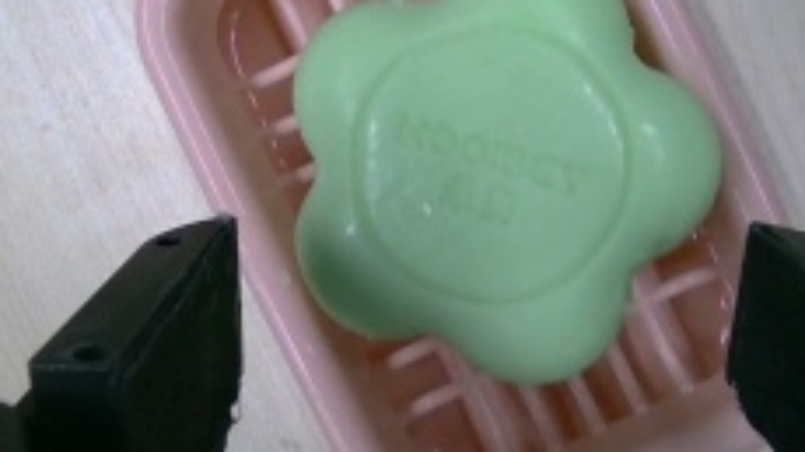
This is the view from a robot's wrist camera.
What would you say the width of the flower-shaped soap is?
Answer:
around 57 mm
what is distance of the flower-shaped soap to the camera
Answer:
around 105 mm
